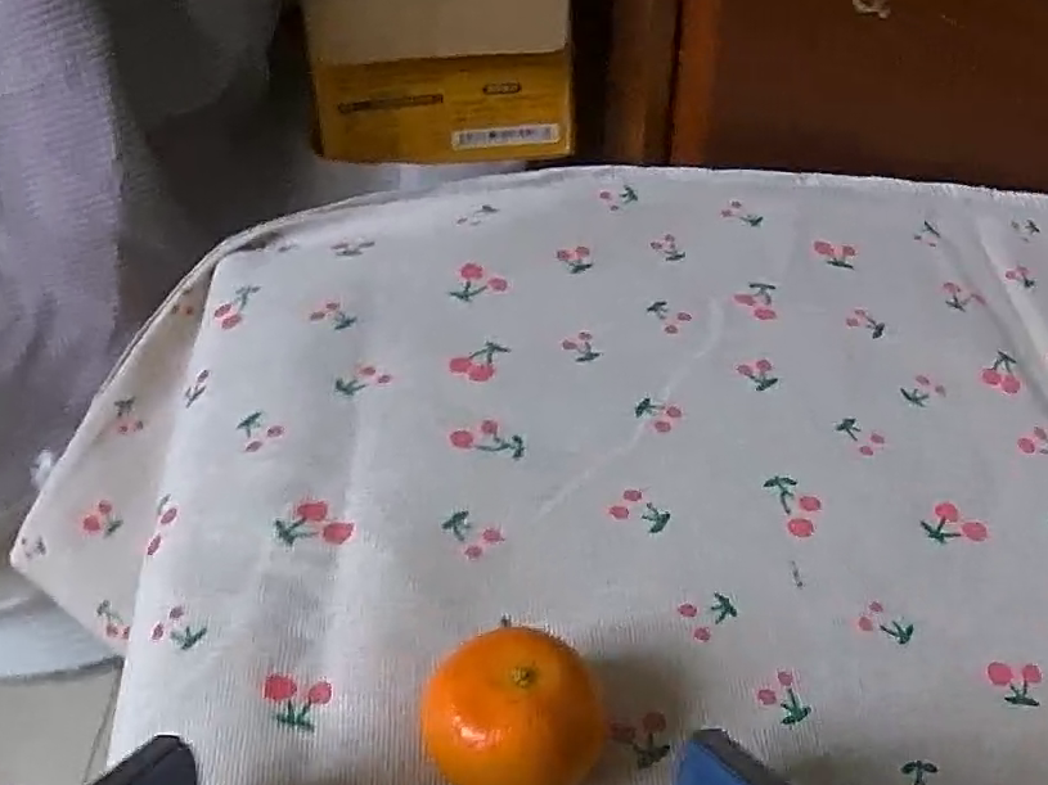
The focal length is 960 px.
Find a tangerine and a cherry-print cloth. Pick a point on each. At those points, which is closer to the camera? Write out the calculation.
Tangerine: pixel (508, 711), depth ≈ 16.1 cm
Cherry-print cloth: pixel (972, 502), depth ≈ 21.7 cm
Depths: 16.1 < 21.7
Closer: tangerine
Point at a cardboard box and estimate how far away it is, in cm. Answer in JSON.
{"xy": [437, 27], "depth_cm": 40.6}
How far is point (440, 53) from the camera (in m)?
0.415
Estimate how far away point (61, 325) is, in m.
0.426
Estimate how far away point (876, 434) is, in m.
0.234
